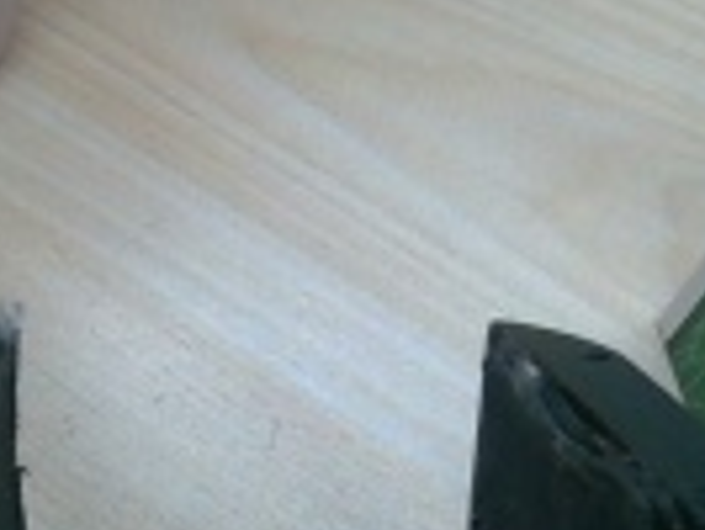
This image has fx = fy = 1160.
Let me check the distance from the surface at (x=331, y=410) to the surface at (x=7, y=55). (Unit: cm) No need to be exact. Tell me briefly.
They're about 8 centimetres apart.
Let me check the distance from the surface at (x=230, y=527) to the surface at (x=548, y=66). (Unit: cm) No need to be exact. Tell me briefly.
They're about 10 centimetres apart.
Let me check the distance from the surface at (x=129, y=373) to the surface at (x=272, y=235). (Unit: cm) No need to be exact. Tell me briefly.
They're about 3 centimetres apart.
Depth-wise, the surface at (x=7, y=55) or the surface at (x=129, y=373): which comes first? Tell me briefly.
The surface at (x=129, y=373), it seems.
